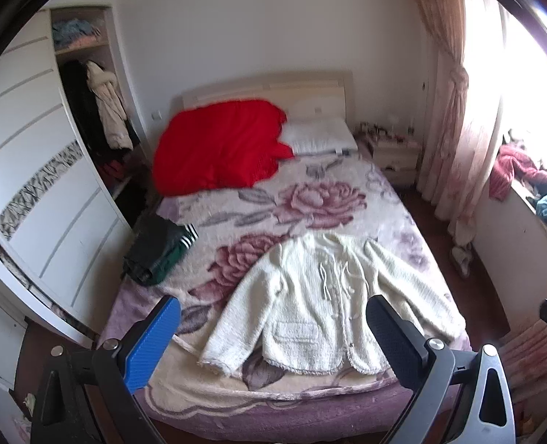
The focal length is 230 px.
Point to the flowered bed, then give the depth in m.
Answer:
[307, 201], 1.121 m

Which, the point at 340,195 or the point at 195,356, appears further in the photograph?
the point at 340,195

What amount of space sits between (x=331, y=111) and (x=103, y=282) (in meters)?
2.192

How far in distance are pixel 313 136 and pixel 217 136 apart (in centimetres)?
69.1

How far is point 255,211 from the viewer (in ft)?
3.577

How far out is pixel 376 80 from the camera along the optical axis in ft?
4.930

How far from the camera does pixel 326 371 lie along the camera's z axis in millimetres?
536

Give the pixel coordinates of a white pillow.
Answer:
[318,136]

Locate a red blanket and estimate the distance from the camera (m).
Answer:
[219,146], 1.266 m

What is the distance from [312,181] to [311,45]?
1180 mm

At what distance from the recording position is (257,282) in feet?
2.505

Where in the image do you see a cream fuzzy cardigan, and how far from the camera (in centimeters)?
(326, 304), 70.2 centimeters

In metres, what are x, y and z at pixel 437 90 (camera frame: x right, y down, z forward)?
(1.265, -1.035, 1.145)

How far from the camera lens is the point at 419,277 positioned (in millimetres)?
718

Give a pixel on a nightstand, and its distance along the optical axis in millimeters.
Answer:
[395, 153], 1631 millimeters

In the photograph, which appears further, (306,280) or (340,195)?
(340,195)

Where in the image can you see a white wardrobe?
[44, 186]

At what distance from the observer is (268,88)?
1571 millimetres

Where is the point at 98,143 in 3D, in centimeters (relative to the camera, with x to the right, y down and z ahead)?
(-139.0, -65.0, 129.8)

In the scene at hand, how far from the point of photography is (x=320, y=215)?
1038 mm

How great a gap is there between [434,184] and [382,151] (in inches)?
21.50

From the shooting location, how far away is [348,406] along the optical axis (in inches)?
17.76

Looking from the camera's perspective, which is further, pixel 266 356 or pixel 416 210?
pixel 416 210
